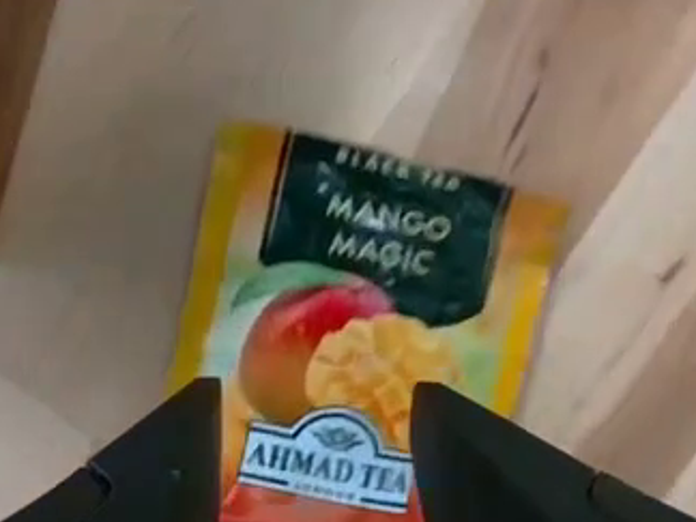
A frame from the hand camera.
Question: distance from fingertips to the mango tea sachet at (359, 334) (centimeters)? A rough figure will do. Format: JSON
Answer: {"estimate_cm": 2}

